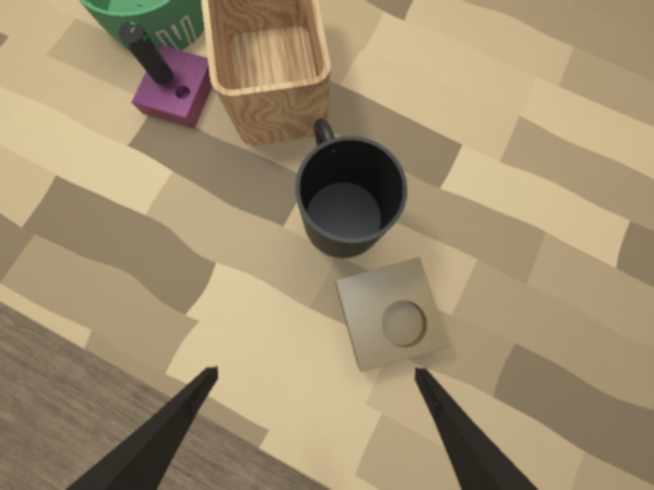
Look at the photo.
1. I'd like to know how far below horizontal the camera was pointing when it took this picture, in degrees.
80
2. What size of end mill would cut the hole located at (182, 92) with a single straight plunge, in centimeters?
1.5
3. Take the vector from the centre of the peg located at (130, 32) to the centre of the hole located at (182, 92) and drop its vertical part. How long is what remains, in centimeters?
2.8
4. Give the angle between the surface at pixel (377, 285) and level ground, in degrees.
0
